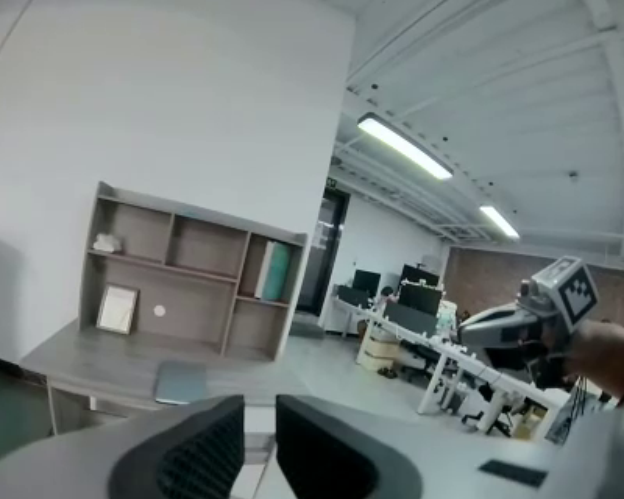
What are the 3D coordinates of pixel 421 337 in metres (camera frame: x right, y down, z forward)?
(1.259, 0.942, 2.484)

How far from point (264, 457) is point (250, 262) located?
866mm

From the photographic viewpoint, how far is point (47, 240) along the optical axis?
2.046 feet

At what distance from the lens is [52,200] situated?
2.074ft

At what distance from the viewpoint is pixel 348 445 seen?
2.34 inches

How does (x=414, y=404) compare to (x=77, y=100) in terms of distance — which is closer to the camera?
(x=77, y=100)

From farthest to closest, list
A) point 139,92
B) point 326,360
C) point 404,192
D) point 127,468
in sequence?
point 404,192
point 326,360
point 139,92
point 127,468

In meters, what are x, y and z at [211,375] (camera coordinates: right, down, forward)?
(-0.348, 0.451, 0.709)

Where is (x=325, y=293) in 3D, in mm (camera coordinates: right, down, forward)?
(254, 800, 4250)

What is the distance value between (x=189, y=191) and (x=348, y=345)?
3878 millimetres

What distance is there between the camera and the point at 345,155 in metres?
3.106

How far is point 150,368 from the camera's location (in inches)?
23.53

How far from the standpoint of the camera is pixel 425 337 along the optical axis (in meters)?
2.478

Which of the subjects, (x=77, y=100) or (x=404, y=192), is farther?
(x=404, y=192)

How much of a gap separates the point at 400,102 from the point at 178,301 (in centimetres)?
255.5

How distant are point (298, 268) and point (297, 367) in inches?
79.55

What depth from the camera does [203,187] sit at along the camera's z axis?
3.124 feet

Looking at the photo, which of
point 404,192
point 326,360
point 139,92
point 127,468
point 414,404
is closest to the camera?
point 127,468

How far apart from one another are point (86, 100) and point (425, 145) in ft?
10.499

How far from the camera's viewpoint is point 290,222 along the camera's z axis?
1145mm

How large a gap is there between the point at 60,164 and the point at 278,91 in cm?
109.1

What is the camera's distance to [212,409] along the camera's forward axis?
76 millimetres

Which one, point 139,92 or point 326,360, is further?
point 326,360
